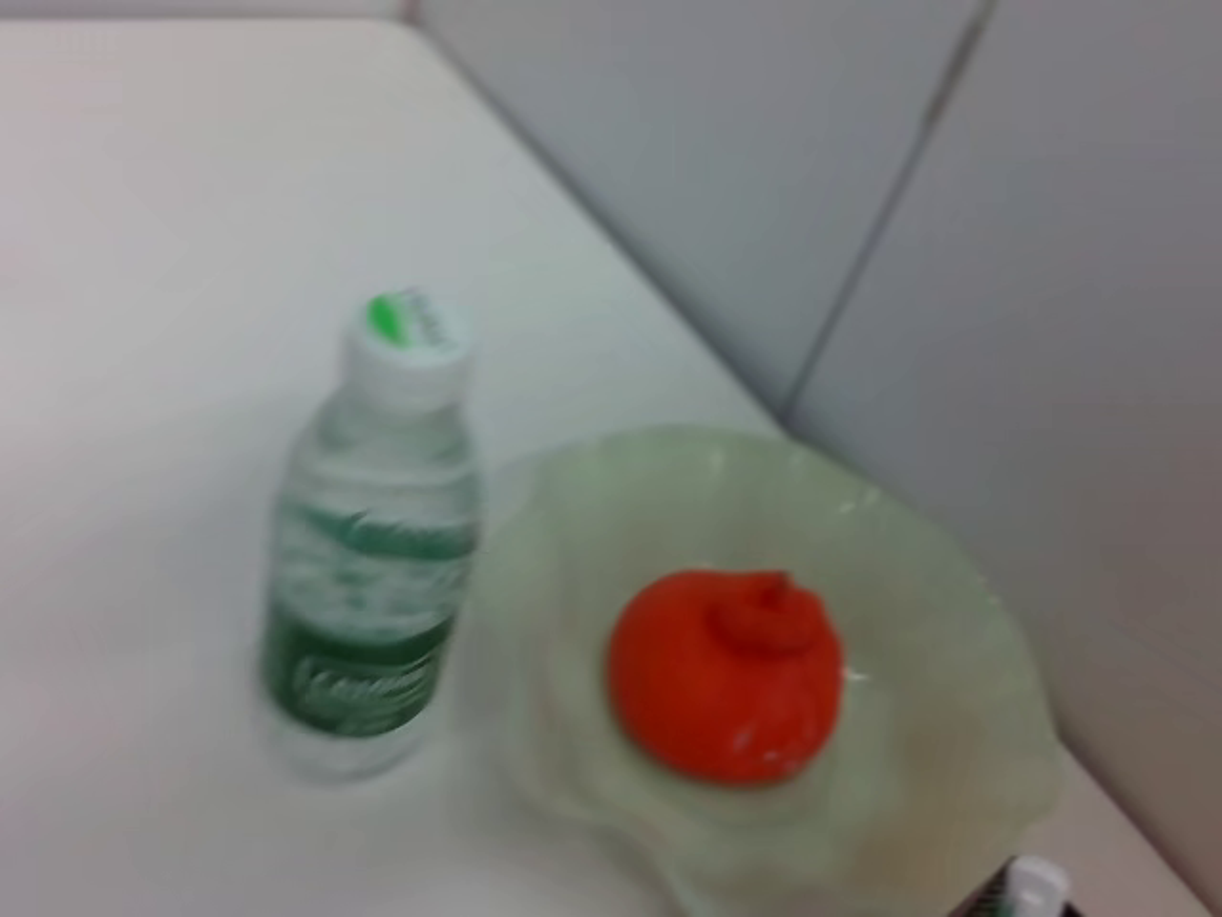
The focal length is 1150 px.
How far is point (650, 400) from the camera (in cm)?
57.6
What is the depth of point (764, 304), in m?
0.59
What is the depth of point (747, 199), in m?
0.58
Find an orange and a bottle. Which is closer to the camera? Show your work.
Orange: at (726, 677), depth: about 40.4 cm
Bottle: at (367, 537), depth: about 31.6 cm
Comparison: 31.6 < 40.4
Closer: bottle
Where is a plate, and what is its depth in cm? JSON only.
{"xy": [955, 633], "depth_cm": 46.2}
